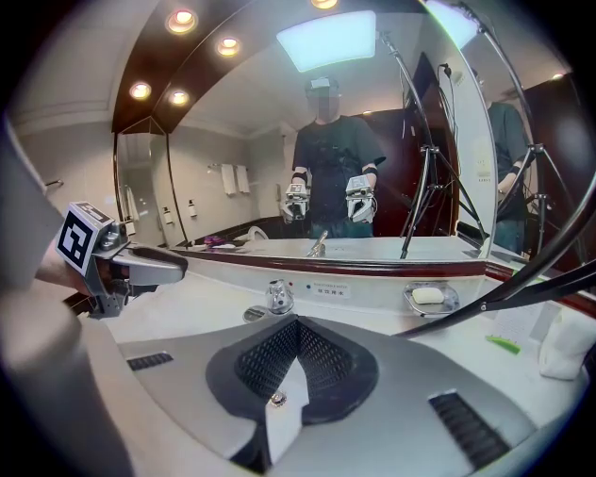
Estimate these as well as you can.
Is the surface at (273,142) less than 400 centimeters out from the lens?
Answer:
yes
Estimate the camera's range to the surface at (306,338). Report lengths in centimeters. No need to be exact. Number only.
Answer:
9
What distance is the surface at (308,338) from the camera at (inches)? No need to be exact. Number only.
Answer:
3
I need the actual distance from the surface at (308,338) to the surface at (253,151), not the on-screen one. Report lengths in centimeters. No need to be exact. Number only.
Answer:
229
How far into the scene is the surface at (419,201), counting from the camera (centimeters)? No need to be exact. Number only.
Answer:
34
